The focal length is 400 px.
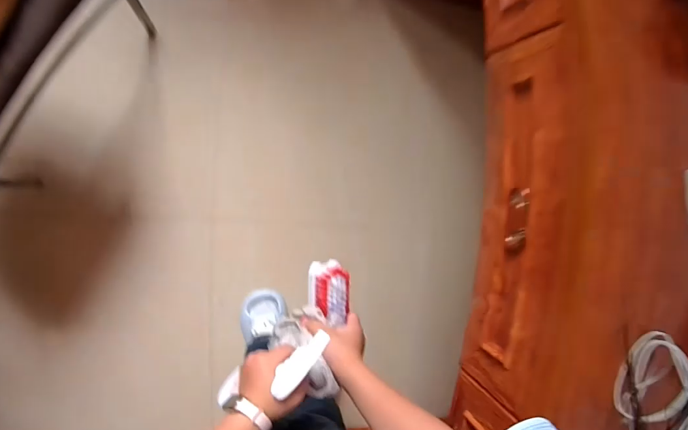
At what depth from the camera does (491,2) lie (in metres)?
0.448

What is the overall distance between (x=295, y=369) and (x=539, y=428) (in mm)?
272

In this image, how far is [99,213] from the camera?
36.15 inches

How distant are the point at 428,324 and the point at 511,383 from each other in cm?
65.2

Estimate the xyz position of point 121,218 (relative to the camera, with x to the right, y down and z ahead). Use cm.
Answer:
(-57.9, 0.1, 93.1)

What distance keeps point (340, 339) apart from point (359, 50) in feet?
2.491

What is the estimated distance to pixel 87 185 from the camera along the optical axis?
35.76 inches

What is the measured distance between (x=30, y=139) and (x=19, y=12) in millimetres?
400

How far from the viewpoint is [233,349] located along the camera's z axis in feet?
3.312

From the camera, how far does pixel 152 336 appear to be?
983mm

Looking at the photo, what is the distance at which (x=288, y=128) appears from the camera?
99.4 cm

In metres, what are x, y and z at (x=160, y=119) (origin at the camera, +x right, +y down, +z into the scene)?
(-0.475, -0.261, 0.953)

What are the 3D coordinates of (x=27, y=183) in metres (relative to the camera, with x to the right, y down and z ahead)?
(-0.841, -0.106, 0.825)

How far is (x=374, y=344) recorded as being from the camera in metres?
1.032

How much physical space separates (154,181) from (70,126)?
27.2 cm

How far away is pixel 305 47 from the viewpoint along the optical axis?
98.2 centimetres

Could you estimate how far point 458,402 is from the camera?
48.9 cm
